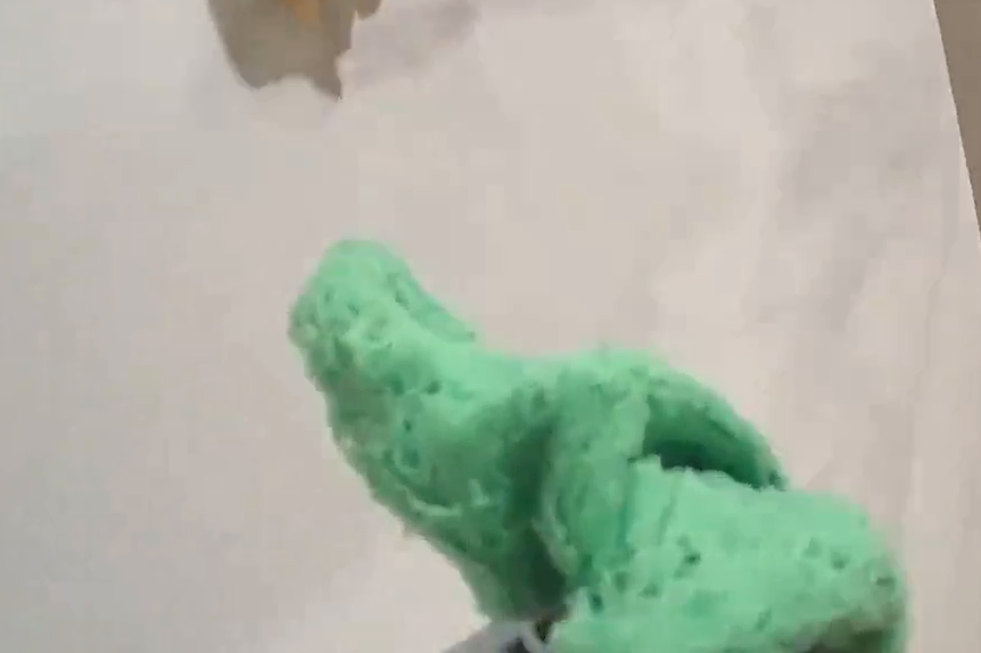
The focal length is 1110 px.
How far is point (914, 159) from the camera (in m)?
0.687
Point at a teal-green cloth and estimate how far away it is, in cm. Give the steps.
Location: (604, 499)
Edges: (465, 576), (699, 382)
Apparent size = sqrt((699 - 465)^2 + (576 - 382)^2) = 304 px
Physical size: about 3.2 cm
Depth = focal length * physical size / apparent size = 1110 * 3.2 / 304 = 11.7 cm
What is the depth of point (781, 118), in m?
0.515
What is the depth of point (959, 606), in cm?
58.6
